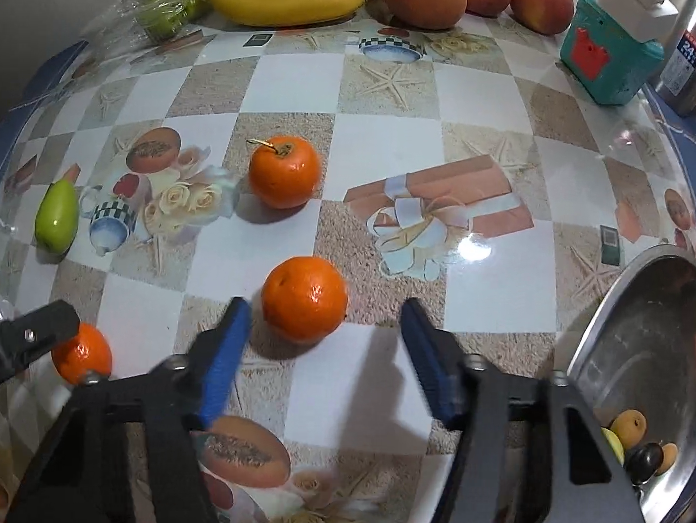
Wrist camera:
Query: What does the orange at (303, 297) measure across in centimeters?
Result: Around 3.5 cm
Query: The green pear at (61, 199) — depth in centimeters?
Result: Around 16.0 cm
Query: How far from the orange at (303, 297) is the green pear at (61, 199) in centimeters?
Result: Around 19.4 cm
